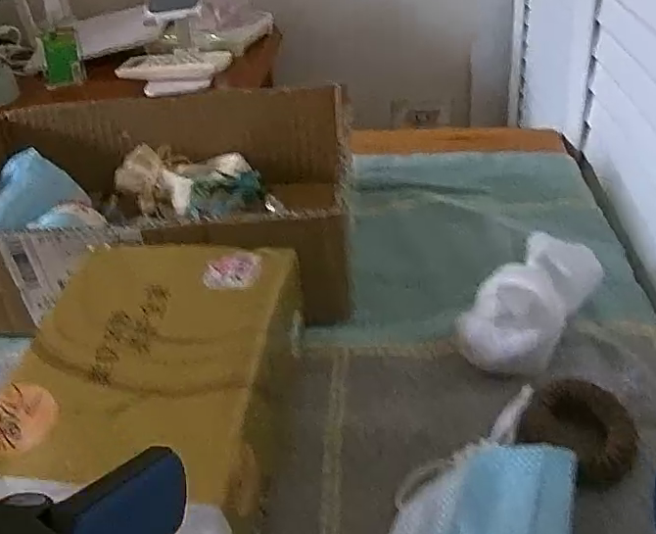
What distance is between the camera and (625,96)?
40.8cm

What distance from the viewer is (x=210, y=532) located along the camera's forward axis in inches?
7.99

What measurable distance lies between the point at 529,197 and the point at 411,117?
0.67 meters

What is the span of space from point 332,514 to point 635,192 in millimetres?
259

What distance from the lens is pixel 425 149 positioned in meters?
0.50

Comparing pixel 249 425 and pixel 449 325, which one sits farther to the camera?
pixel 449 325

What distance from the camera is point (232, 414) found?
224 millimetres

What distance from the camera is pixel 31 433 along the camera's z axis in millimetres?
221

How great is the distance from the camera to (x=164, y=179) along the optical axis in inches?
15.93

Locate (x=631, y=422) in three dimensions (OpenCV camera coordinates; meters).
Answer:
(0.113, 0.059, 0.253)

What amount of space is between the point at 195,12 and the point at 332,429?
0.61 meters

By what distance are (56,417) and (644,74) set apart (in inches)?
13.39

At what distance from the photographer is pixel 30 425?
22.2 cm

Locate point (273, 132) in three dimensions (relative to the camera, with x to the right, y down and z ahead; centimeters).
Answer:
(-3.3, -8.0, 43.2)

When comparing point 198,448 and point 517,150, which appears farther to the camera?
point 517,150

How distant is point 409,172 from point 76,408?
28.9 centimetres

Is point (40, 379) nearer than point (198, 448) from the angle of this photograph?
No

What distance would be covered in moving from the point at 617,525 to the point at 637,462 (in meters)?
0.03

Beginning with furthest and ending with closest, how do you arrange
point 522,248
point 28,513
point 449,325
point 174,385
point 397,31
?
point 397,31 → point 522,248 → point 449,325 → point 174,385 → point 28,513

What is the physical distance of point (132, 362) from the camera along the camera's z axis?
245 mm

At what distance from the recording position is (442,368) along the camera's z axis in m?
0.31

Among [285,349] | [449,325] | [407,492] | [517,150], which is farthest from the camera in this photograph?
[517,150]

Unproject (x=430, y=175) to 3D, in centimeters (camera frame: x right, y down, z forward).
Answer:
(6.4, -5.8, 45.7)
